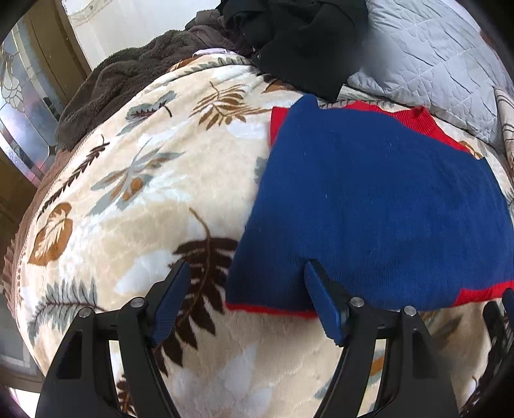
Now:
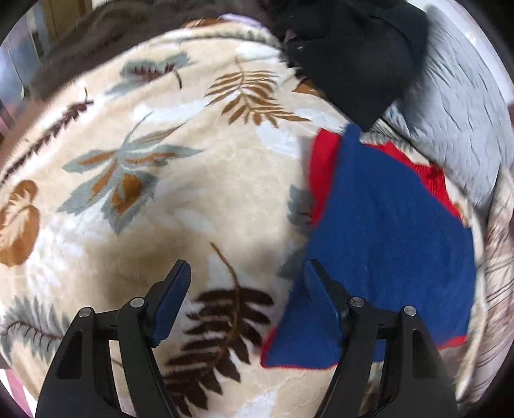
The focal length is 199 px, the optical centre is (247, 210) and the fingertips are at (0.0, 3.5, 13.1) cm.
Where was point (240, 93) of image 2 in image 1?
[212, 105]
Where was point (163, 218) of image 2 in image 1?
[153, 196]
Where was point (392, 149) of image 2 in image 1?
[359, 105]
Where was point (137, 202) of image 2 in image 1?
[139, 192]
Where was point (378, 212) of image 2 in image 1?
[341, 159]
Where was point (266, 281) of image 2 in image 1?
[234, 230]
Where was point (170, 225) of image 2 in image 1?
[159, 199]
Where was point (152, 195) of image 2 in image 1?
[149, 185]
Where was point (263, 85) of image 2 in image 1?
[232, 95]
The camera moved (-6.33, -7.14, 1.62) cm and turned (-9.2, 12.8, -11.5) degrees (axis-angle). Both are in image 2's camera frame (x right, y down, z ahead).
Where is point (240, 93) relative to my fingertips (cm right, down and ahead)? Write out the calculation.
Same point in image 1: (212, 105)
Lens distortion: noticeable, but triangulation still works here
Corrected for the turn = (212, 105) rotated by (9.2, -12.8, 11.5) degrees = (187, 41)
Parallax in x = 187 − 240 = -53 px
Pixels from centre = 187 − 247 = -60 px
Depth = (focal length × move right − pixels from centre × move ahead) ÷ parallax = (199 × (-6.33) − (-60) × 1.62) ÷ (-53) = (-1259.67 − (-97.2)) ÷ (-53) = -1162.47 ÷ (-53) = 21.9 cm
Right of the camera ≈ -0.8 cm
Down from the camera ≈ -14.8 cm
Offset = (right, down, depth) − fingertips = (-0.8, -14.8, 21.9) − (0.0, 3.5, 13.1) = (-0.8, -18.3, 8.8) cm
Is that point where the fingertips would close? no
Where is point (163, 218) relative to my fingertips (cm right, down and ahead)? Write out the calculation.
Same point in image 1: (153, 196)
Lens distortion: small
Corrected for the turn = (153, 196) rotated by (9.2, -12.8, 11.5) degrees = (96, 131)
Parallax in y = 131 − 218 = -87 px
Pixels from centre = 131 − 210 = -79 px
Depth = (focal length × move down − pixels from centre × move ahead) ÷ parallax = (199 × (-7.14) − (-79) × 1.62) ÷ (-87) = (-1420.86 − (-127.98)) ÷ (-87) = -1292.88 ÷ (-87) = 14.9 cm
Right of the camera ≈ -6.7 cm
Down from the camera ≈ 0.6 cm
Offset = (right, down, depth) − fingertips = (-6.7, 0.6, 14.9) − (0.0, 3.5, 13.1) = (-6.7, -2.9, 1.8) cm
Is that point where the fingertips would close? no
